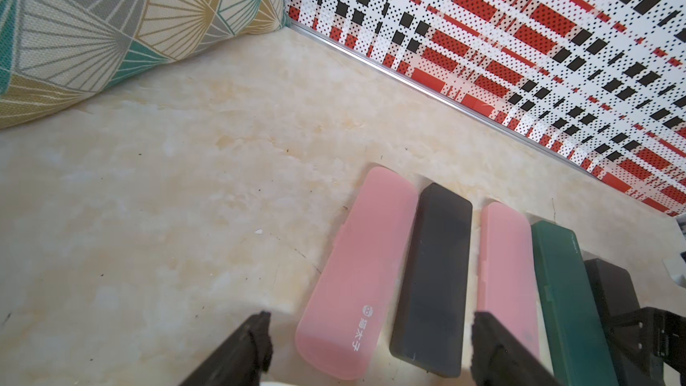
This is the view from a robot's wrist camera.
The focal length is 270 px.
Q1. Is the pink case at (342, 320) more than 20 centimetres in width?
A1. No.

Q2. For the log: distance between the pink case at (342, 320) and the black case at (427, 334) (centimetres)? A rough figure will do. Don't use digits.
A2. Eight centimetres.

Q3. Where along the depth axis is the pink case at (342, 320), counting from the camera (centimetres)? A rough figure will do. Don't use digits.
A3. Twenty-five centimetres.

